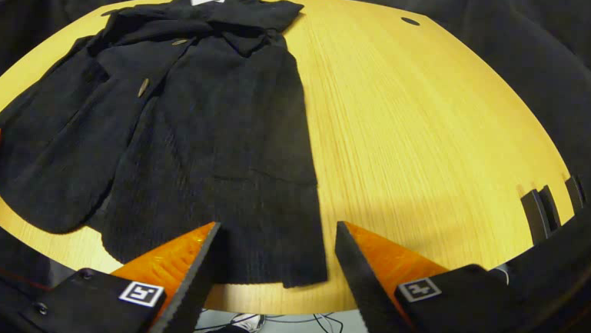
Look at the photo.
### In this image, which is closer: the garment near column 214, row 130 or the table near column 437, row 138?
That's the garment.

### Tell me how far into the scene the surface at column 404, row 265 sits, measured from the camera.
About 9.9 cm.

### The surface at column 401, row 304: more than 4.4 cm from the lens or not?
Yes.

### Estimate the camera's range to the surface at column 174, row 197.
About 16.5 cm from the camera.

